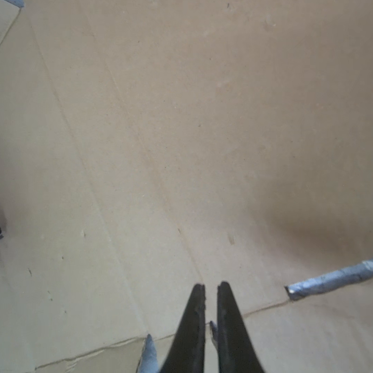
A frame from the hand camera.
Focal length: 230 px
(1) Camera view: the slit at (348, 274) left or right of the gripper?
Solution: right
(2) Along the approach direction, how far is the slit at (348, 274) past the fingertips?
Solution: approximately 16 mm
